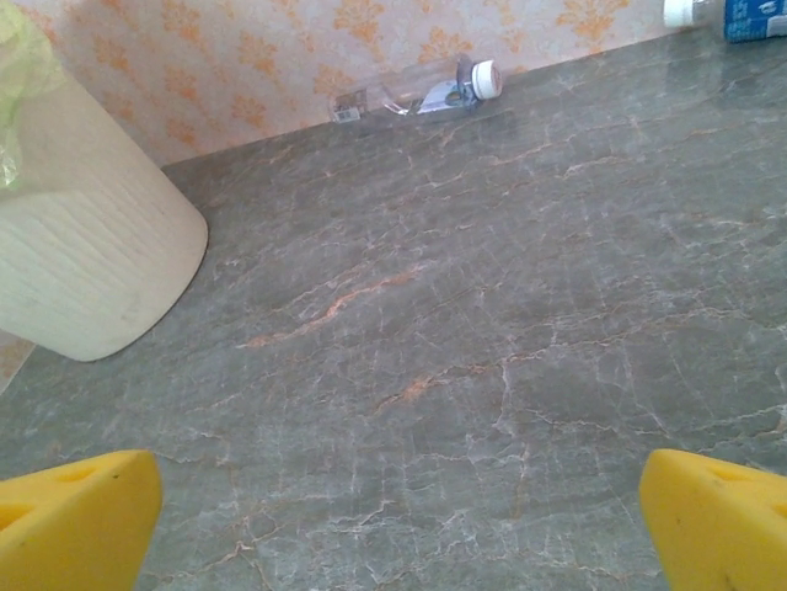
(1) Which sideways nudge to the white cap at (487, 80) is the risky one with the blue-labelled bottle at (742, 21) nearby, left or right from the camera's view?
Options: right | left
Solution: right
(2) When the white cap at (487, 80) is spotted before the blue-labelled bottle at (742, 21) during a straight side-to-side glance across the photo, toward which side, left or right, is the glance moving?
Options: right | left
Solution: right
